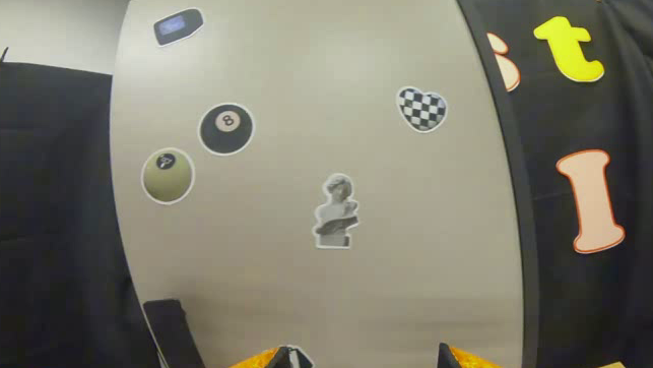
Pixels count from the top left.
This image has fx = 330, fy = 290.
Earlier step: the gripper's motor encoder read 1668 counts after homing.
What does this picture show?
A pale, smooth surface holds several stickers, including an eight ball, a checkered heart and a statue bust, with dark fabric on both sides and colorful letter shapes on the right.

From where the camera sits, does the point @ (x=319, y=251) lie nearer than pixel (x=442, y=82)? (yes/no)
Yes

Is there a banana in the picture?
No, there is no banana in view.

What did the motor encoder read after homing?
1668 counts

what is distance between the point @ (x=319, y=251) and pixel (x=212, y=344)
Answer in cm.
~11.7 cm

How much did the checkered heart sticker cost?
I can't tell its price from the photo.

